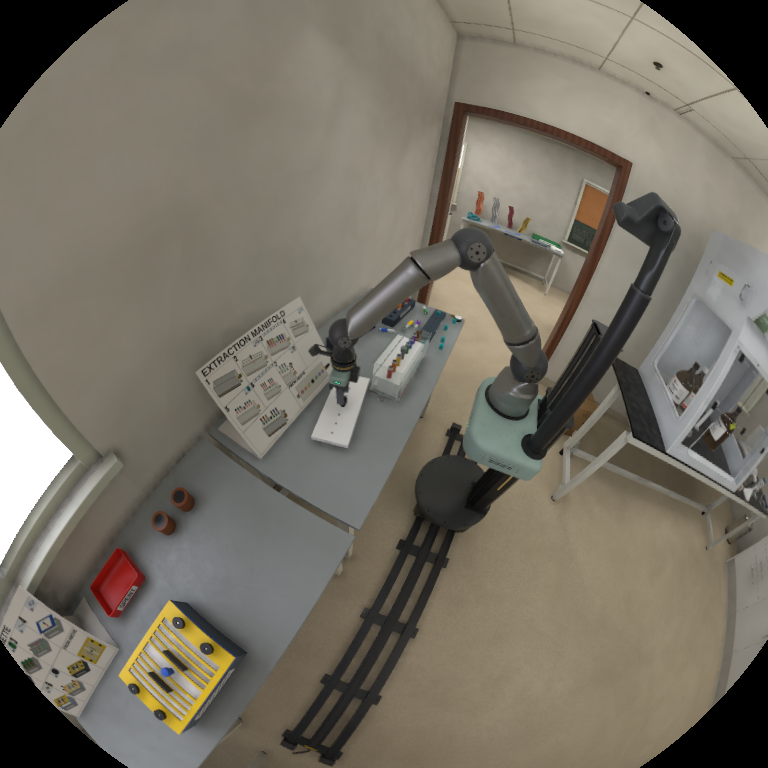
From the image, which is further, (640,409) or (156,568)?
(640,409)

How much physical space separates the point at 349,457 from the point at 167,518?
0.538 metres

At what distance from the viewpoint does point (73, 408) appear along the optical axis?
312mm

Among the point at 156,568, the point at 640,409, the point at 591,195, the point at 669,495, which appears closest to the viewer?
the point at 156,568

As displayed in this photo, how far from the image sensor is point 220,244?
556 mm

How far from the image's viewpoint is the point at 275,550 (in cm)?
54.6

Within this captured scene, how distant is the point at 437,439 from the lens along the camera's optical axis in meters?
1.804

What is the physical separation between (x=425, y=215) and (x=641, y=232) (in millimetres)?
1876

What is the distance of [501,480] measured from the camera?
100.2 centimetres

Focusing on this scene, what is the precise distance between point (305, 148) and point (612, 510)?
8.914 feet

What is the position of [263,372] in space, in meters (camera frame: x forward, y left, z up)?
(0.730, 0.338, 0.032)

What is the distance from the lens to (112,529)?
432 mm

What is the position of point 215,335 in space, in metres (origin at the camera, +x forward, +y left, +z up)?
(0.675, 0.473, 0.136)

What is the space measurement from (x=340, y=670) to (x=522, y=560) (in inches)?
44.58

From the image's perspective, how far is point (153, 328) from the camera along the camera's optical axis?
475 millimetres

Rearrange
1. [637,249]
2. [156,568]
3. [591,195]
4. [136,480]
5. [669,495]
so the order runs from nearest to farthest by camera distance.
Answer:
[156,568] → [136,480] → [637,249] → [669,495] → [591,195]

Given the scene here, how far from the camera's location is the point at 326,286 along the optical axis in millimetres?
1116

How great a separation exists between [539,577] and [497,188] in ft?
17.960

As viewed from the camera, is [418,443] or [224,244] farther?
[418,443]

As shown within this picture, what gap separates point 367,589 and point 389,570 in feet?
0.497

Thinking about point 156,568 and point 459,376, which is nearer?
point 156,568

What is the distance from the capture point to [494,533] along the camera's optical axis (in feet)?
4.461

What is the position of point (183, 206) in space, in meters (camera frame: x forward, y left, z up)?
(0.406, 0.437, 0.387)
